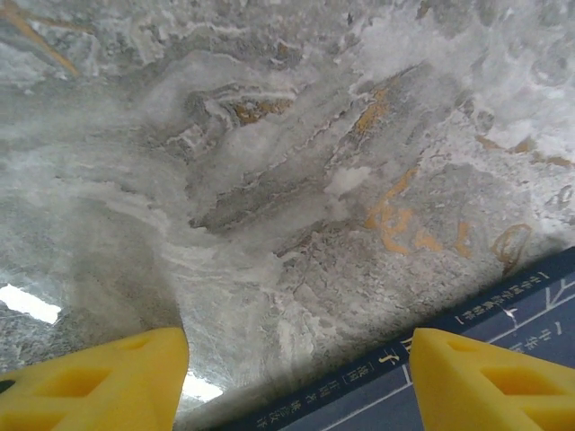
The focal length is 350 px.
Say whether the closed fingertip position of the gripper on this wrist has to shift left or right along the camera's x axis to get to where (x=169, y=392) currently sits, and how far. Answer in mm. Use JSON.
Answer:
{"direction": "left", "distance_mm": 31}

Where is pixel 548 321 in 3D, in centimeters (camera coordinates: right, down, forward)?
(8.5, 3.5, 11.6)

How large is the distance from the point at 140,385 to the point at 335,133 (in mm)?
68

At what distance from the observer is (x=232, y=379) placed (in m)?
0.099

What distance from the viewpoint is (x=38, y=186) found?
0.072 meters

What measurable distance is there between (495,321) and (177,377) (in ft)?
0.309

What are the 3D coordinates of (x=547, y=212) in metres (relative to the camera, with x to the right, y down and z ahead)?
(0.079, -0.001, 0.108)

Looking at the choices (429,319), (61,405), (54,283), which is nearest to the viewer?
(61,405)

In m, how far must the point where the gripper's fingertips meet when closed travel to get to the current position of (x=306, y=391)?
0.021

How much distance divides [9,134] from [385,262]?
9.2cm

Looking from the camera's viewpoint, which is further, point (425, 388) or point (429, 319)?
point (429, 319)

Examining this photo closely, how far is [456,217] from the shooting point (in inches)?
3.93

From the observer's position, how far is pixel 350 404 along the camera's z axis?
0.103 m

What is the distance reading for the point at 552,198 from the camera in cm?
10.6

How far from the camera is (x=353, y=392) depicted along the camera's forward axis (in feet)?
0.332

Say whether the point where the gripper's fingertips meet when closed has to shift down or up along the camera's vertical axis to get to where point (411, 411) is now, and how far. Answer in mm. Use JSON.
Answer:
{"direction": "down", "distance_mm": 29}

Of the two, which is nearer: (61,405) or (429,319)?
(61,405)

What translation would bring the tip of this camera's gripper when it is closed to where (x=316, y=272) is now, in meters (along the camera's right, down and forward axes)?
(0.005, -0.020, 0.002)

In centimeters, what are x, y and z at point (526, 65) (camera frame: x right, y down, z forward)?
(6.0, -3.9, 9.0)

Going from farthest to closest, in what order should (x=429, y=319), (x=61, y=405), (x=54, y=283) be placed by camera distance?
(x=429, y=319) > (x=54, y=283) > (x=61, y=405)

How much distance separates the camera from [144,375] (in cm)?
7.1

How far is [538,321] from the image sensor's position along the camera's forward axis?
4.49 inches

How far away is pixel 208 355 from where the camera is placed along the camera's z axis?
0.095m

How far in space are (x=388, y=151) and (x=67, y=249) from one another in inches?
3.08

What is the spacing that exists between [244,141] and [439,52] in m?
0.051

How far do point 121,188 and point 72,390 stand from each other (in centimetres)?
4.2

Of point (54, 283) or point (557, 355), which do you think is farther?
point (557, 355)
